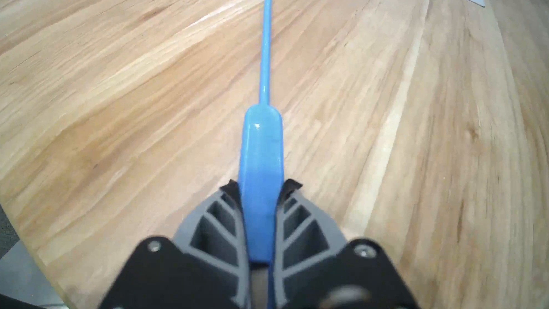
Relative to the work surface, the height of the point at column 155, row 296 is 0.044 m.
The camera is 0.116 m above the work surface.
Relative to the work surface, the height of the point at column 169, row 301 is 0.045 m.
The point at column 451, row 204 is 0.000 m above the work surface.
